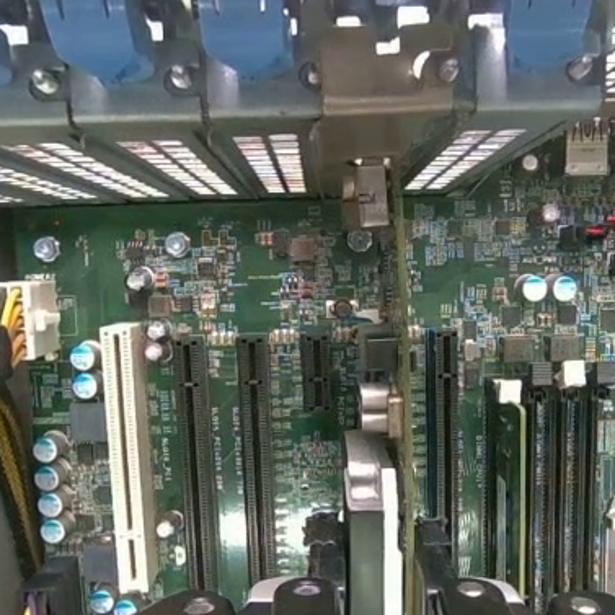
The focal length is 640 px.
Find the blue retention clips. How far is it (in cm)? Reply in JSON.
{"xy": [87, 13], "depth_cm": 8.2}
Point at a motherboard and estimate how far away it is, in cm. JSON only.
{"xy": [591, 322], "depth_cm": 21.4}
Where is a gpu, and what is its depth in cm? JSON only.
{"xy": [371, 552], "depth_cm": 14.1}
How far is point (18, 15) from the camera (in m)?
0.093
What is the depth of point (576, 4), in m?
0.085
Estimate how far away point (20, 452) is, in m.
0.202
